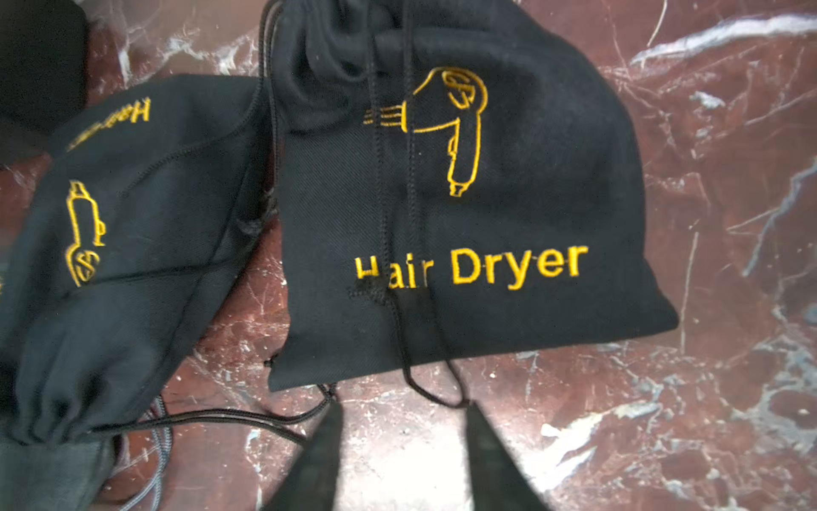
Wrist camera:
To be level with the black drawstring bag seen at (461, 185), the gripper must still advance 67 millimetres.
To reach the black drawstring bag seen at (461, 185), the hand has to go right.
